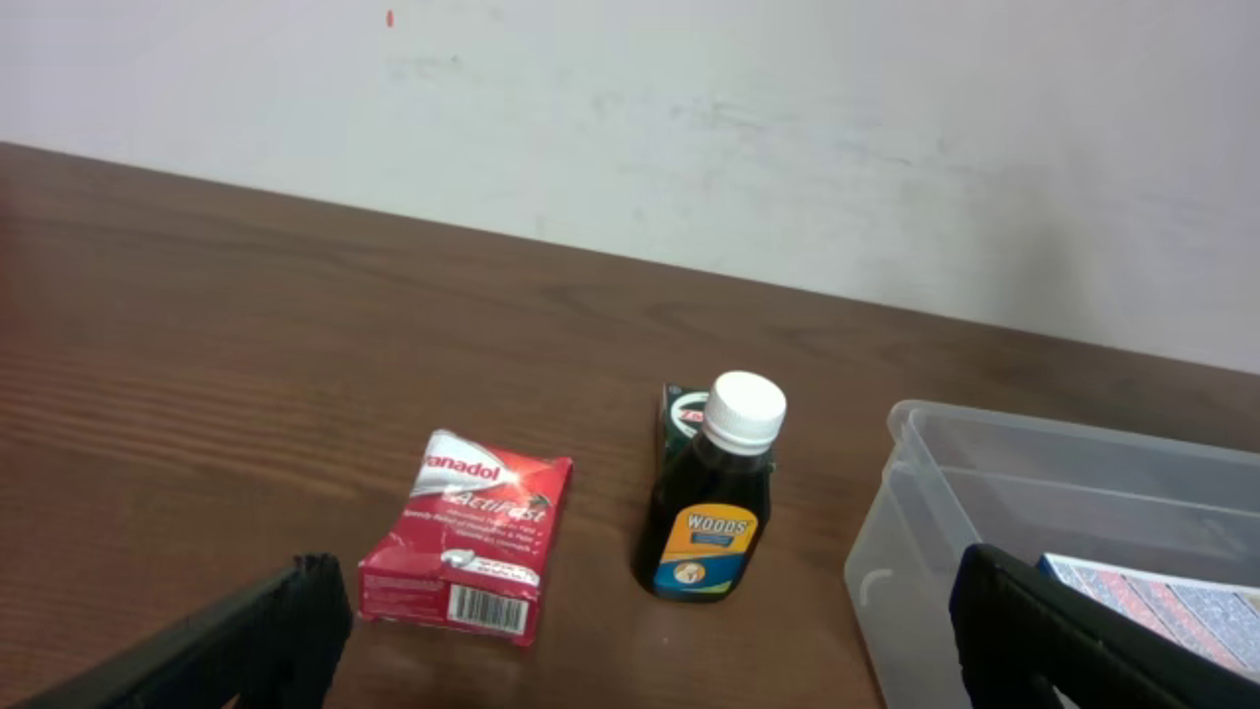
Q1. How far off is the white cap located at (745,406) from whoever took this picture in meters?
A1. 0.245 metres

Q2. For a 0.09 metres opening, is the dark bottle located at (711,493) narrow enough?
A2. Yes

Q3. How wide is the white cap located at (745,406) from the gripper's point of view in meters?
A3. 0.029 metres

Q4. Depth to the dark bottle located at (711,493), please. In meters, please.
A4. 0.258 metres

